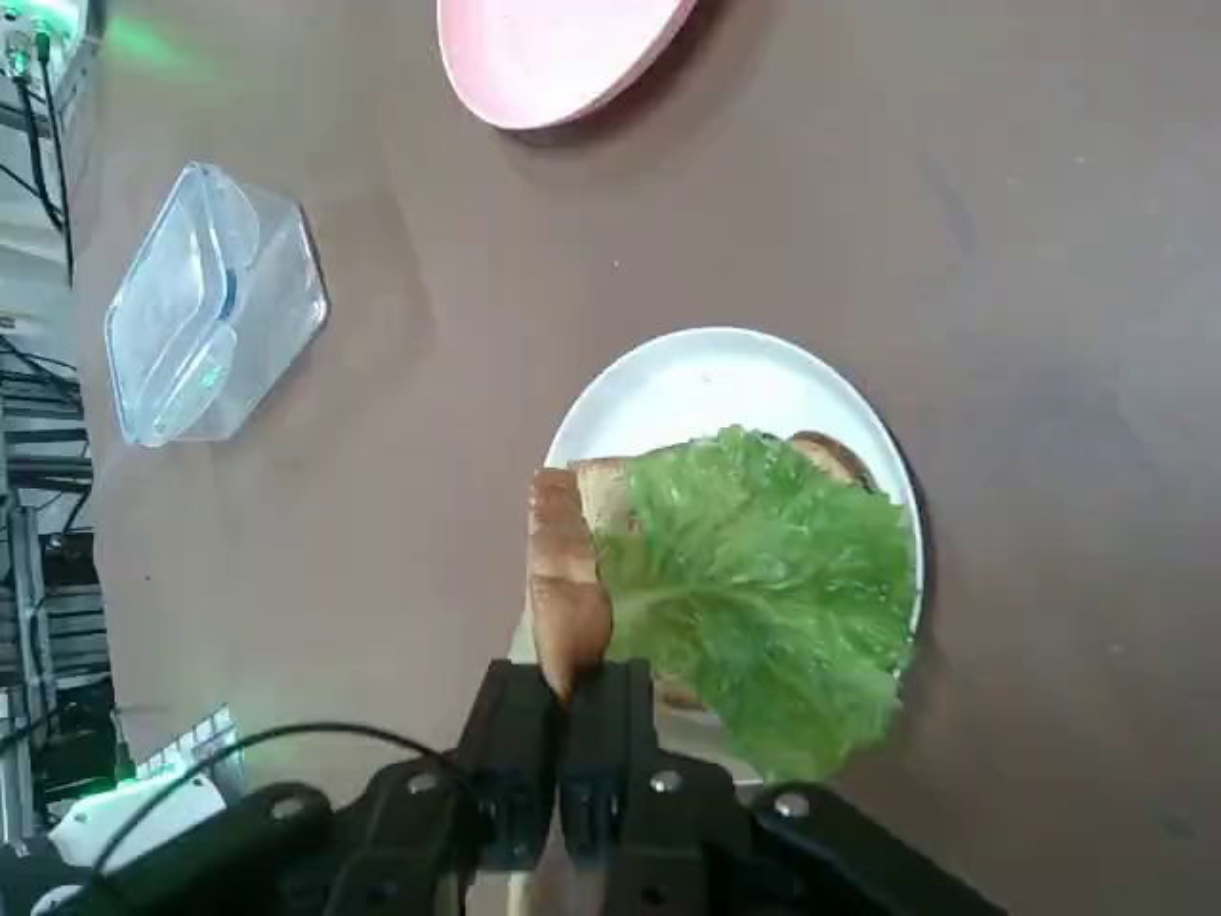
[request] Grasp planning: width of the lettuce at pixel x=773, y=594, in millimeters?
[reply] Probably around 124 mm.
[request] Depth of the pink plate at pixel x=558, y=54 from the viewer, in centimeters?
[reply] Somewhere near 38.8 cm.
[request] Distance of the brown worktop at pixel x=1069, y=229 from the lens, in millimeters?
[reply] Approximately 243 mm.
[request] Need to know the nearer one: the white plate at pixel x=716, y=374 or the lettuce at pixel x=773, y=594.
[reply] The lettuce is nearer the lens.
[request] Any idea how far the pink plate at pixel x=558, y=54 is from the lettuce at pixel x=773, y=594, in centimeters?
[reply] Roughly 30.6 cm in a straight line.
